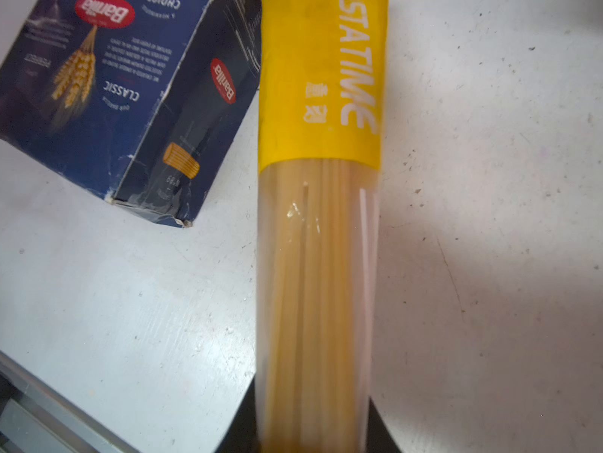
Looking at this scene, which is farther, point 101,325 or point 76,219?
point 76,219

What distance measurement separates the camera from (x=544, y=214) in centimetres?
15.5

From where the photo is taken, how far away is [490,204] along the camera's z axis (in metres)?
0.16

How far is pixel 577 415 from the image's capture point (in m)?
0.14

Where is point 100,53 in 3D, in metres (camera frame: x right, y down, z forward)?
(-0.126, -0.101, 0.159)

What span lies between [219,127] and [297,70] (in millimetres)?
122

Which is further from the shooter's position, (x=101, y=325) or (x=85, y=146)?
(x=101, y=325)

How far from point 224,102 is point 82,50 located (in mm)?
88

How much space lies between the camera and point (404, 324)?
0.521ft

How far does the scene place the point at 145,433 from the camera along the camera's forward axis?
0.18 metres

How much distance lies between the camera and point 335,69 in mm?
84

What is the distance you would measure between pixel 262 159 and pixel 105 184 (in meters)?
0.11

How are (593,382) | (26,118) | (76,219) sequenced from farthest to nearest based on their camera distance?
(76,219)
(26,118)
(593,382)

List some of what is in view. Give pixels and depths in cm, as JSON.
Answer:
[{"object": "wide Barilla box", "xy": [91, 97], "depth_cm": 15.5}]

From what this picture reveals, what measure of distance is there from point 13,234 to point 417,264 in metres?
0.35

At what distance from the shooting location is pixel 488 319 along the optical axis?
0.15 m

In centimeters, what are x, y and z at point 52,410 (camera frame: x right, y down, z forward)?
(-19.0, 13.1, 19.5)

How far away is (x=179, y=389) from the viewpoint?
178 mm
